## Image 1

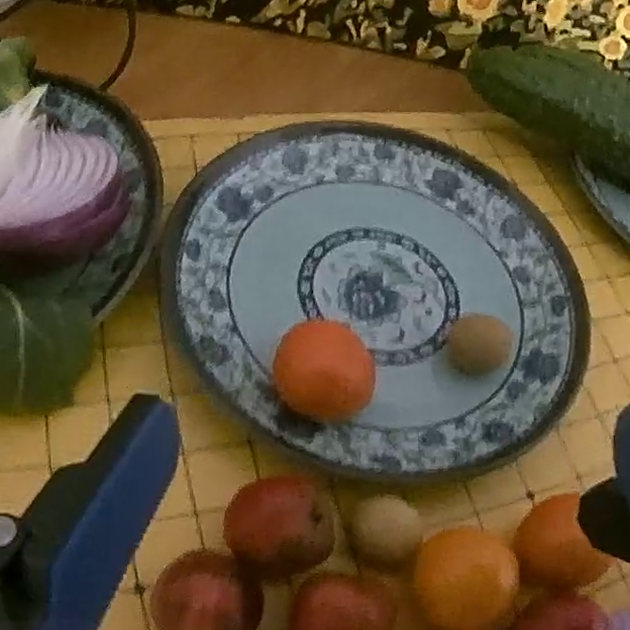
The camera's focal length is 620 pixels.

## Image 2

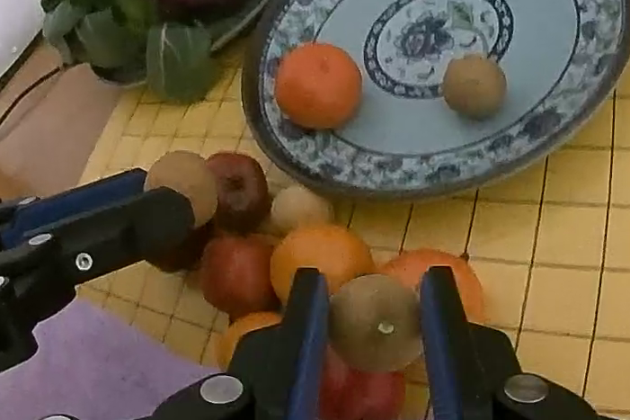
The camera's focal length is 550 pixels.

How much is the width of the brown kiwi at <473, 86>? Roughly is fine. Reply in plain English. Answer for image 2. Measured across, the brown kiwi at <473, 86> comes to 25 mm.
